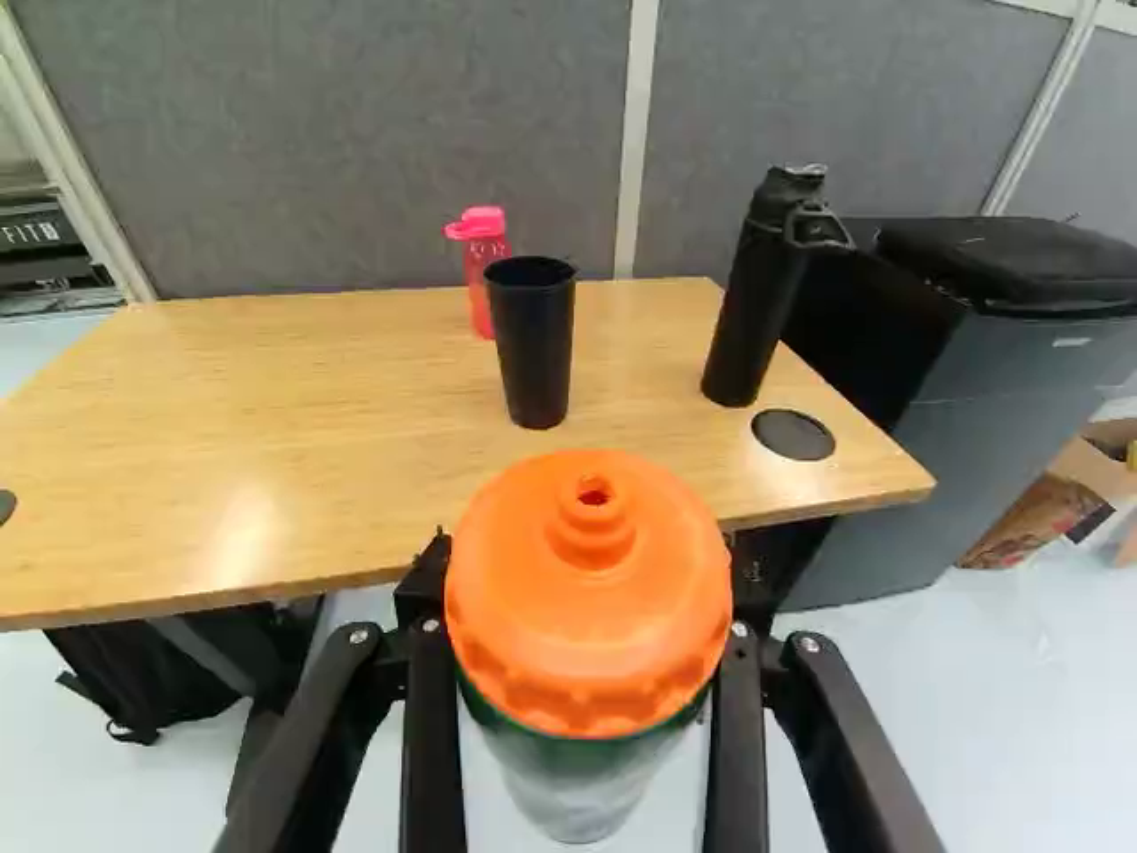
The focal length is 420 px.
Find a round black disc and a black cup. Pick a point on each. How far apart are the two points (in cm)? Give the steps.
Round black disc: at (793, 434), depth: about 49.5 cm
Black cup: at (532, 338), depth: about 40.3 cm
Difference in the image plane: about 30.7 cm
Depth difference = 49.5 - 40.3 = 9.2 cm
Distance = sqrt(difference in the image plane^2 + depth difference^2) = sqrt(30.7^2 + 9.2^2) = 32.0 cm
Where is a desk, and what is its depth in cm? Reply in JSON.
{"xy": [267, 427], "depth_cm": 47.5}
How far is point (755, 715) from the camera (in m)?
0.10
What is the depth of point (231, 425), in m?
0.47
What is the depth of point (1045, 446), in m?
0.78
